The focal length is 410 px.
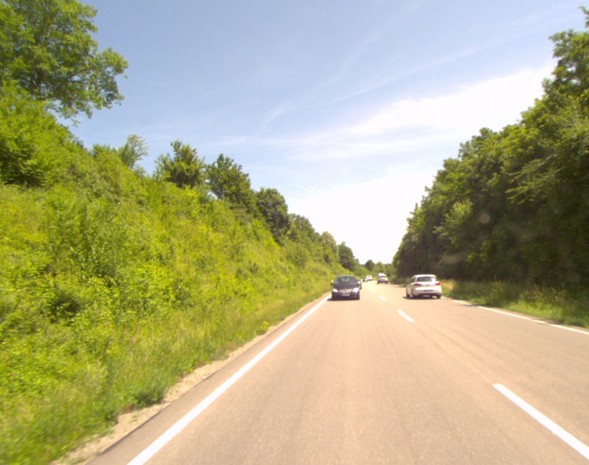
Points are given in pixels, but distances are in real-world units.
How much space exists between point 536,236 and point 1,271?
2359 cm

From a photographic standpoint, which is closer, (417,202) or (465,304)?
(465,304)

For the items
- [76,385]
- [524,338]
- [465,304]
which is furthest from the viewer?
[465,304]

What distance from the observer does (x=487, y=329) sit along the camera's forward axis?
1124 centimetres

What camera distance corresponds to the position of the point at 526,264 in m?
24.4

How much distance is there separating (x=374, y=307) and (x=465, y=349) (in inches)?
466

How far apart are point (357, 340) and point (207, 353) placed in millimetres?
3667

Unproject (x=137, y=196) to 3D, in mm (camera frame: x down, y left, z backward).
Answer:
(-2625, 11998, -34986)

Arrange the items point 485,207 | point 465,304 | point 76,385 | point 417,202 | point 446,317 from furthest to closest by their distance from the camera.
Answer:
point 417,202 > point 485,207 > point 465,304 > point 446,317 > point 76,385

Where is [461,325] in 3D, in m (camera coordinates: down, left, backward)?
(2.90, -5.27, -12.15)

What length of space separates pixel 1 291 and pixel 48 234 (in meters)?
5.21

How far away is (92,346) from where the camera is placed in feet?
31.0

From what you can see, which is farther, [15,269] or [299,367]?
[15,269]

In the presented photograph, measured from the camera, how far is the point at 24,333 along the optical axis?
29.9 ft

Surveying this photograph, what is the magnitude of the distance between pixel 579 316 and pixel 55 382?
14557 mm

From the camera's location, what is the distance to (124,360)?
8.67m

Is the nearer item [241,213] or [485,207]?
[485,207]

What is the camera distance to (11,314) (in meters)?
9.15

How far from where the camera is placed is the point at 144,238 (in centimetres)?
2002

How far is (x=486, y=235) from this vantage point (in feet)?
116

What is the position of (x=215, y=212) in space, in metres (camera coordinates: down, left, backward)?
(-2.02, 8.58, -49.71)

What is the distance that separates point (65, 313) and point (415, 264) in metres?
68.9

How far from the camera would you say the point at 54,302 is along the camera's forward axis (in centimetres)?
1115
